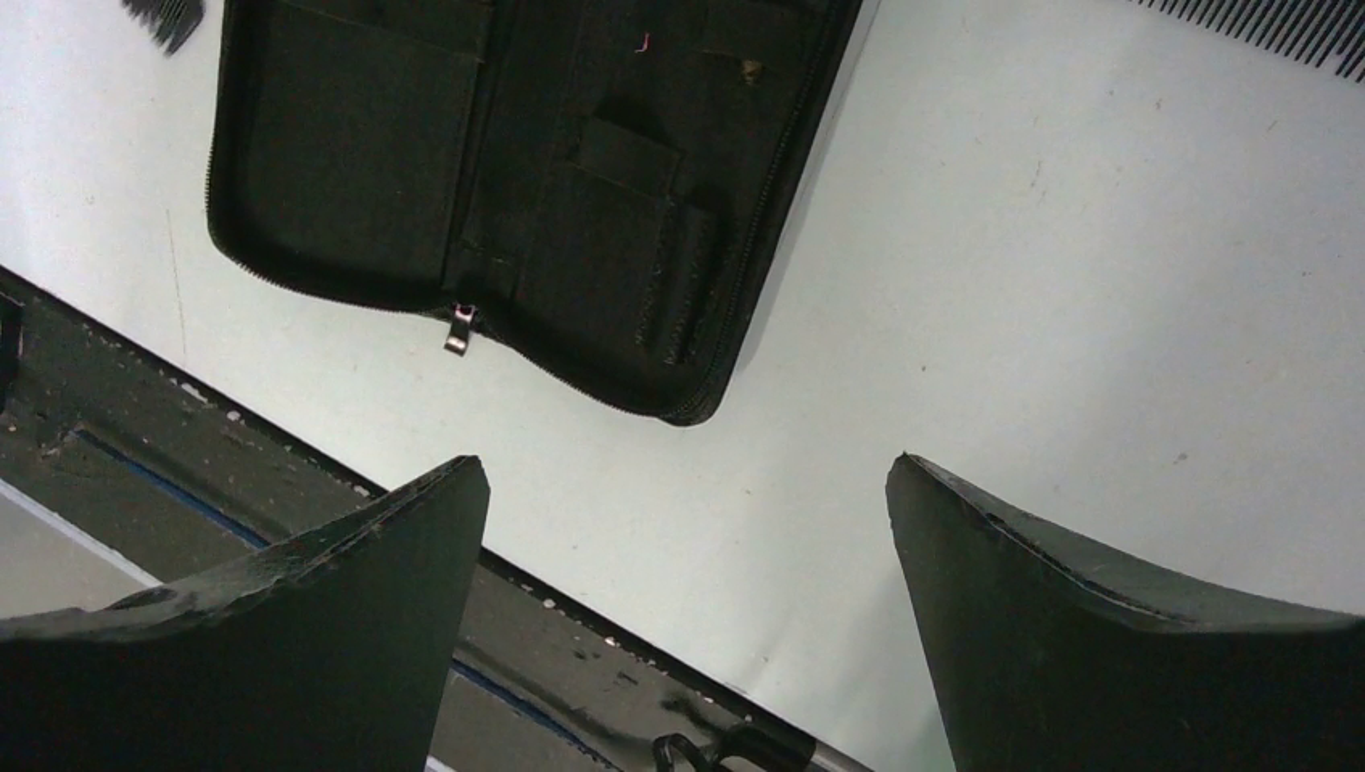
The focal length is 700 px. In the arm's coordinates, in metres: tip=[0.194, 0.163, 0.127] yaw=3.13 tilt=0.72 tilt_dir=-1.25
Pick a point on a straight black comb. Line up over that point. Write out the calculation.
Straight black comb: pixel (1328, 39)
Spot straight below the gripper: (772, 371)
Gap right in the picture ~ 0.153 m
Gap up in the picture ~ 0.104 m
Picture right, in the arm's axes = (cos(yaw), sin(yaw)) = (cos(3.13), sin(3.13)) = (-1.000, 0.012)
Picture up, in the arm's axes = (-sin(yaw), cos(yaw)) = (-0.012, -1.000)
Move = gap right * picture right + gap up * picture up = 0.153 * (-1.000, 0.012) + 0.104 * (-0.012, -1.000) = (-0.154, -0.102) m
Goal = tip + move = (0.194, 0.163) + (-0.154, -0.102) = (0.040, 0.061) m
Length of the move = sqrt((-0.154)**2 + (-0.102)**2) = 0.185 m
Lined up to begin with (within 0.02 m)? 0.185 >= 0.02, so no
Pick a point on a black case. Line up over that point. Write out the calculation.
Black case: pixel (504, 164)
Spot straight below the gripper: (772, 371)
Gap right in the picture ~ -0.100 m
Gap up in the picture ~ 0.075 m
Picture right, in the arm's axes = (cos(yaw), sin(yaw)) = (cos(3.13), sin(3.13)) = (-1.000, 0.012)
Picture up, in the arm's axes = (-sin(yaw), cos(yaw)) = (-0.012, -1.000)
Move = gap right * picture right + gap up * picture up = -0.100 * (-1.000, 0.012) + 0.075 * (-0.012, -1.000) = (0.099, -0.076) m
Goal = tip + move = (0.194, 0.163) + (0.099, -0.076) = (0.293, 0.087) m
Length of the move = sqrt(0.099**2 + (-0.076)**2) = 0.125 m
Lined up to begin with (within 0.02 m)? 0.125 >= 0.02, so no
